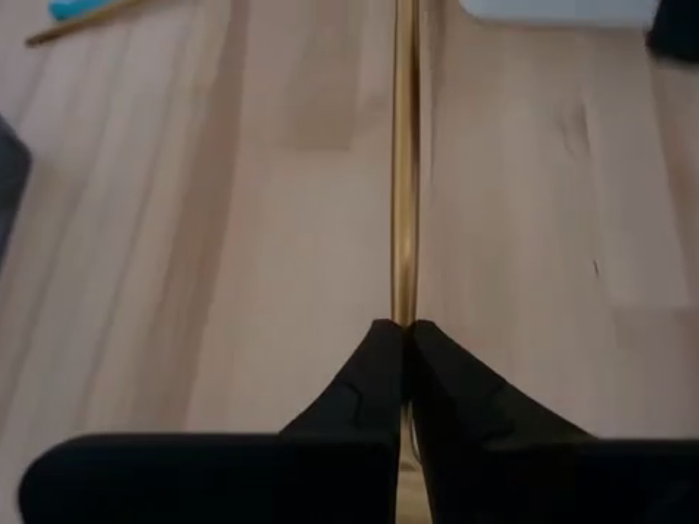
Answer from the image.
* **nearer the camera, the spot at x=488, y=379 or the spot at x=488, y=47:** The spot at x=488, y=379
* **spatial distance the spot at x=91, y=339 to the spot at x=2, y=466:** 6 cm
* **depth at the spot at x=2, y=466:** 22 cm
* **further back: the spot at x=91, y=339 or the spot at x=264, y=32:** The spot at x=264, y=32
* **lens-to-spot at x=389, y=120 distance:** 28 cm
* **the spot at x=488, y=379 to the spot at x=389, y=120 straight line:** 23 cm
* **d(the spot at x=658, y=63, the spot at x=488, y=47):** 11 cm
